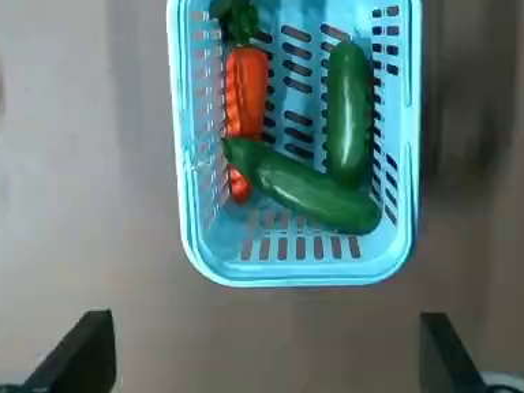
Query: Suppose a grasp at the current spot misses the carrot. Seen from the camera, which side of the empty grasp is the carrot on, left or right?
Result: Left.
Query: From the camera's view, which way, left or right, would the gripper need to slide to meet the carrot?
Result: Left.
Query: If a level laser beam moves upward across the image from its bottom, which of the green cucumber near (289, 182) or the carrot does it cross first?
Result: The green cucumber.
